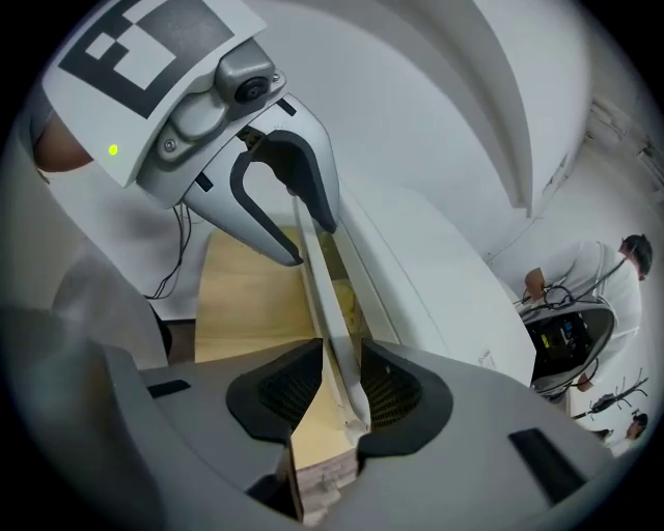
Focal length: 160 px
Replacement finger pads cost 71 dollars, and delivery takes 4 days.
### Between the spot at pixel (230, 325) and the spot at (323, 291), what's the distance, in millimeters?
~285 millimeters

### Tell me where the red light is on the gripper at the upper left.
The light on that gripper is yellow-green, not red, and it sits on the white casing below the checkered marker.

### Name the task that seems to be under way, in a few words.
Opening or closing a drawer

### What distance separates the spot at pixel (263, 231) from the camera, in millimeters?
~97 millimeters

### How far is the spot at pixel (372, 162) from me, looking through this camera, in millimeters?
~425 millimeters

### I'm trying to figure out if the spot at (323, 291) or the spot at pixel (216, 149) is closer to the camera. Which?
The spot at pixel (216, 149)

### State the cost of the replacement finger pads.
The replacement finger pads cost 71 dollars.

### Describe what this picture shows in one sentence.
A fisheye view shows a gripper's black fingers around the edge of a white panel beside a wood-coloured surface, with a second gripper bearing a black-and-white marker at the upper left and a person in white near cabled equipment at the right.

